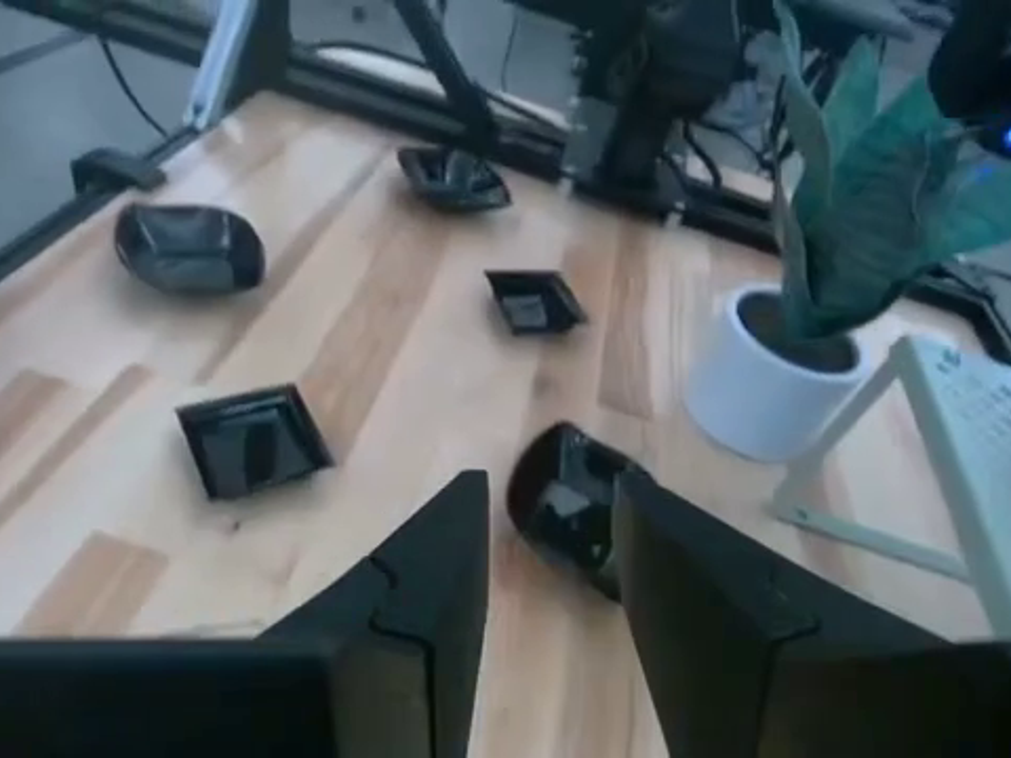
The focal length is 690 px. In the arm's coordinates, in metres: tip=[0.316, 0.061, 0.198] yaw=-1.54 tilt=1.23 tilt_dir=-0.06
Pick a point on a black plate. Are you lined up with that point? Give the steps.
Black plate: at (260, 449)
Where the gripper would land if lowered vertically: below the picture
Error right in the picture ≈ -0.083 m
Error up in the picture ≈ 0.173 m
Picture right, in the arm's axes = (cos(yaw), sin(yaw)) = (cos(-1.54), sin(-1.54)) = (0.031, -1.000)
Picture up, in the arm's axes = (-sin(yaw), cos(yaw)) = (1.000, 0.031)
Move = error right × picture right + error up × picture up = -0.083 × (0.031, -1.000) + 0.173 × (1.000, 0.031) = (0.170, 0.088) m
Goal = tip + move = (0.316, 0.061) + (0.170, 0.088) = (0.486, 0.149) m
Distance to move = √(0.170² + 0.088²) = 0.191 m
Lined up (within 0.02 m)? 0.191 ≥ 0.02, so no
